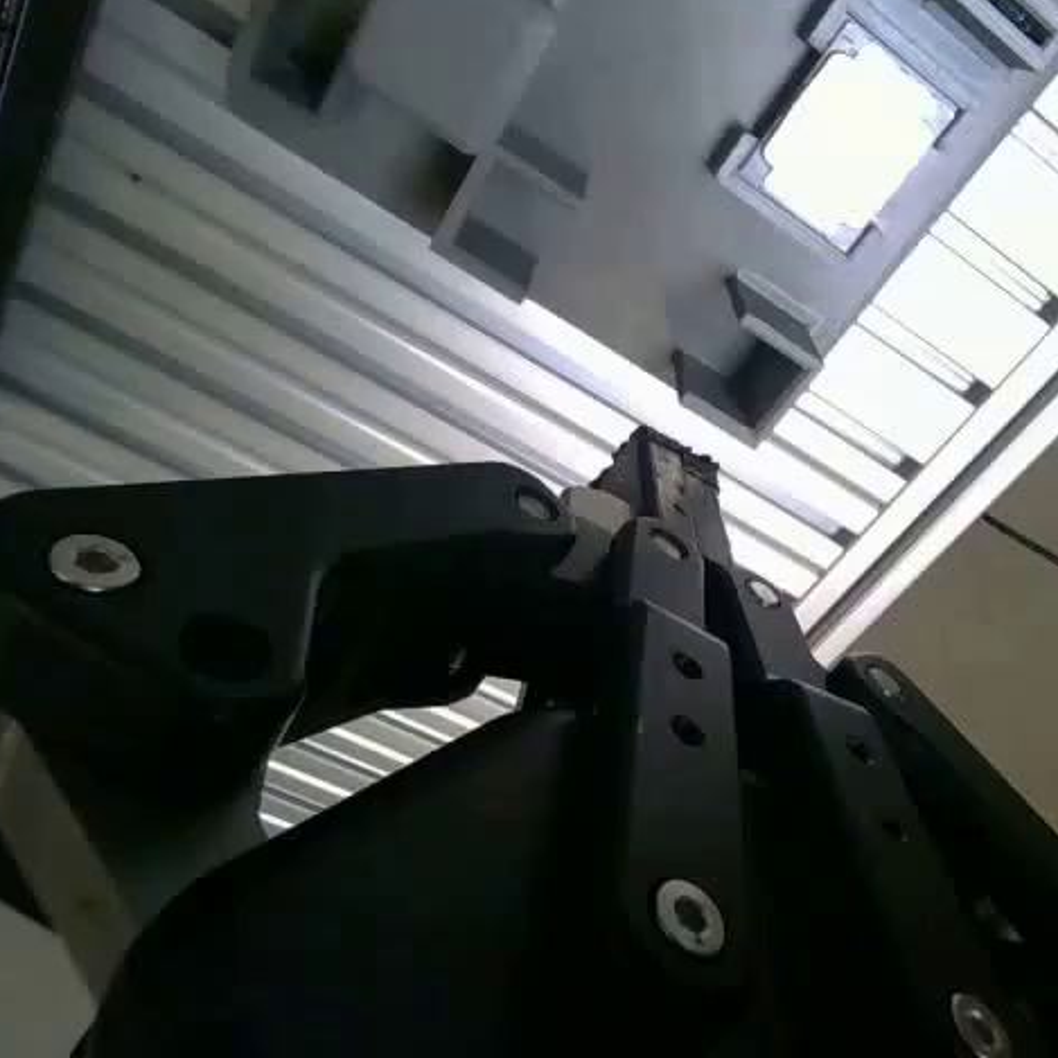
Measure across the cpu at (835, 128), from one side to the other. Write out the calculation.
Actual size ≈ 4.3 cm
Edges: (797, 99), (902, 180)
Apparent size = √((902 - 797)² + (180 - 99)²) = 133 px
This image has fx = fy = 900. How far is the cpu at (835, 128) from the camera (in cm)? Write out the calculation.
Distance from the camera = focal length × actual size / apparent size = 900 × 4.3 / 133 = 29.1 cm
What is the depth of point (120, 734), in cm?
6.6
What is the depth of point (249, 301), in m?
0.32
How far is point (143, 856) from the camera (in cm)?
6.4
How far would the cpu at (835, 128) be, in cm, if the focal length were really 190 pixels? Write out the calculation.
Distance from the camera = focal length × actual size / apparent size = 190 × 4.3 / 133 = 6.1 cm
